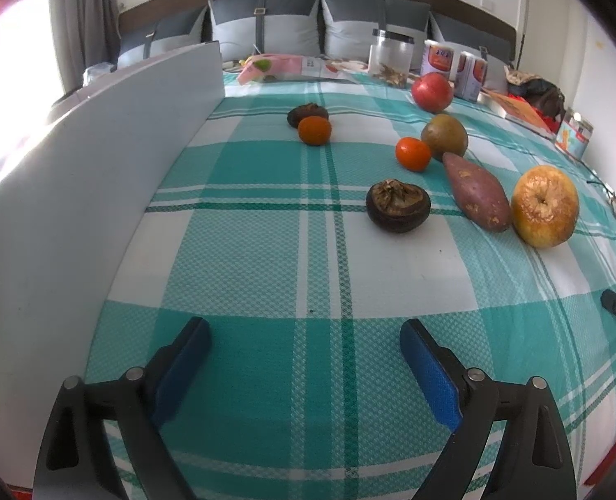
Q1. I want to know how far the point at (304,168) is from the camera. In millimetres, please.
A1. It's roughly 197 millimetres from the lens.

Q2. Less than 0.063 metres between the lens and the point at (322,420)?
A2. no

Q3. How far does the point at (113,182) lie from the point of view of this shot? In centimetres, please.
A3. It's roughly 12.3 centimetres from the lens.

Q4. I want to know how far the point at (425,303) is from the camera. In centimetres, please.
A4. 12.3 centimetres from the camera.

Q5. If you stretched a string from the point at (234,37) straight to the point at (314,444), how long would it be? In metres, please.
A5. Roughly 1.365 metres.

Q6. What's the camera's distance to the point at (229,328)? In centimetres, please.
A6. Around 11.4 centimetres.

